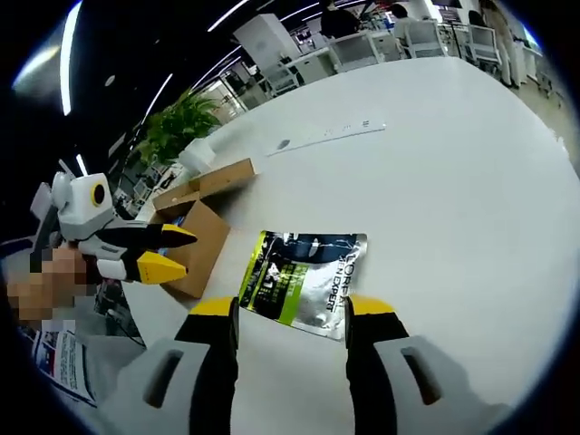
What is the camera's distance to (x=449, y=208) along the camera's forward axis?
0.165 metres

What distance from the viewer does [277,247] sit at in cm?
26.6

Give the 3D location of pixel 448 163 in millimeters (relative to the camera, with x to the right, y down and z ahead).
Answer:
(220, -71, 194)

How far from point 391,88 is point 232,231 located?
21.49 inches

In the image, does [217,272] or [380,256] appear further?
[217,272]

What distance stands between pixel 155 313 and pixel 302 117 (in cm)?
68.3

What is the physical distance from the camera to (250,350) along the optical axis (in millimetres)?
190

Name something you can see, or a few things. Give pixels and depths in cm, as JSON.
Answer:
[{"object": "brown cardboard shoe box", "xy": [201, 227], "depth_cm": 30.4}, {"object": "soft flat pouch", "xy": [304, 279], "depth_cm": 21.5}, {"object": "potted plant", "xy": [177, 127], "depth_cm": 58.2}]

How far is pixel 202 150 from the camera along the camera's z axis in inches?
27.60

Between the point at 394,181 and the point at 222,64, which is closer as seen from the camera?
the point at 394,181

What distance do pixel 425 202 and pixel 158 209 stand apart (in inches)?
23.49

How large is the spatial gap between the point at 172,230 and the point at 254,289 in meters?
0.132

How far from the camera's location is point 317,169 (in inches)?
13.00

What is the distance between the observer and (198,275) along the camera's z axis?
0.947 feet

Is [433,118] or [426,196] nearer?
[426,196]

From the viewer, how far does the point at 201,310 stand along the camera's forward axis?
0.083 metres

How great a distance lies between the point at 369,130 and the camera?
1.062 ft

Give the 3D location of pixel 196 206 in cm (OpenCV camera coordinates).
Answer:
(-16.3, -1.4, 29.8)
